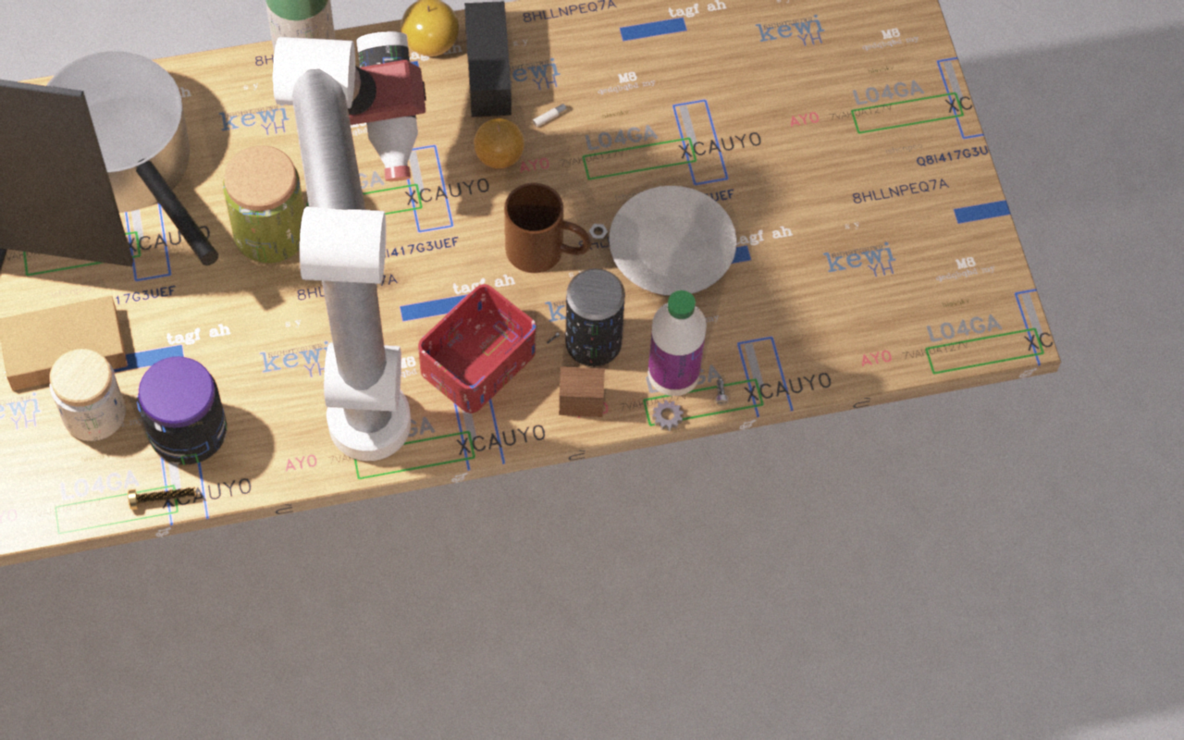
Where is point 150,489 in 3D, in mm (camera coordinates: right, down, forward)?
(-497, 135, 2724)

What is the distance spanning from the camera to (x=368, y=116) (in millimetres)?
2691

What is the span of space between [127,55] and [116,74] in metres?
0.043

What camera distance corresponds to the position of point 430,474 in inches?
107.88

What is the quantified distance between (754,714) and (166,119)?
3.697 feet

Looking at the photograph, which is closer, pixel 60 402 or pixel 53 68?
pixel 60 402

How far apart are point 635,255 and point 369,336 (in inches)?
18.10

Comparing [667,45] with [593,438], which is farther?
[667,45]

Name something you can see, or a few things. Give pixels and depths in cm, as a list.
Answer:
- bolt (157, 496): 270.5 cm
- box (58, 337): 277.1 cm

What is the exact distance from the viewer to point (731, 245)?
9.410ft

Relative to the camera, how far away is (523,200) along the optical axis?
2.837 metres

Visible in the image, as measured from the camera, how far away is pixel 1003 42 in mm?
3822

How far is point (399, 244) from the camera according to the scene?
2878 mm

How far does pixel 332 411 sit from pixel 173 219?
28.7 cm

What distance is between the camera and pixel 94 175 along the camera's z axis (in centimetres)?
259.8

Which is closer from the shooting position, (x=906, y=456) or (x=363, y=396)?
(x=363, y=396)

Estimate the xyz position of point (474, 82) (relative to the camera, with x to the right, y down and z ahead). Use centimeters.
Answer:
(-14.1, -34.6, 291.8)

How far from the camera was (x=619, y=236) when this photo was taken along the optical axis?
9.427 ft
